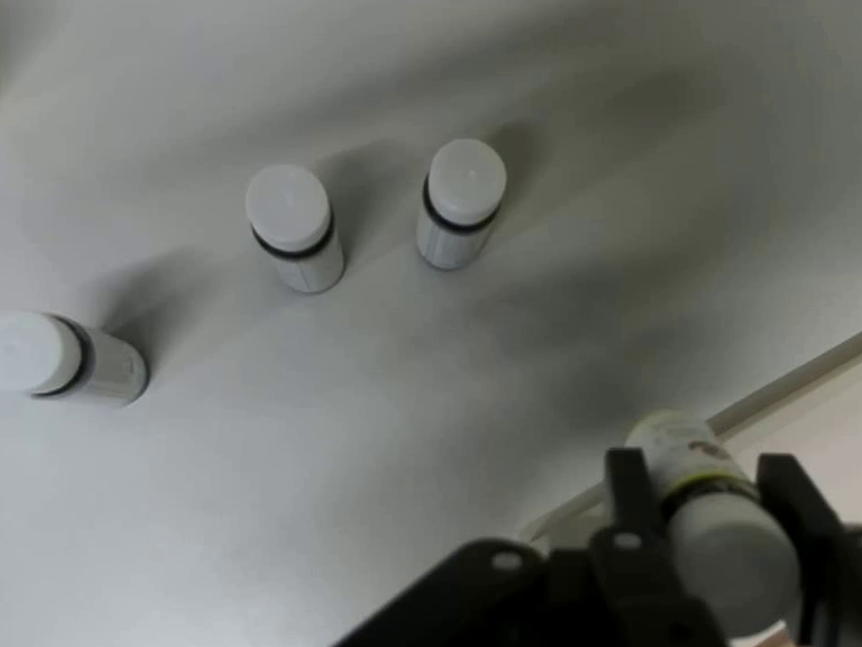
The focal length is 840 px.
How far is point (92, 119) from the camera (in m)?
0.287
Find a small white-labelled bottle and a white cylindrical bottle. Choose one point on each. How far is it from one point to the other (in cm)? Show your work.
Small white-labelled bottle: pixel (46, 357), depth ≈ 21.3 cm
White cylindrical bottle: pixel (736, 557), depth ≈ 14.0 cm
Offset in the image plane ≈ 16.4 cm
Depth offset = 21.3 - 14.0 = 7.3 cm
Straight-line distance = √(offset in the image plane² + depth offset²) = √(16.4² + 7.3²) = 18.0 cm
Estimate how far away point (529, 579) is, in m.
0.119
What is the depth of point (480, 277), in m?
0.315
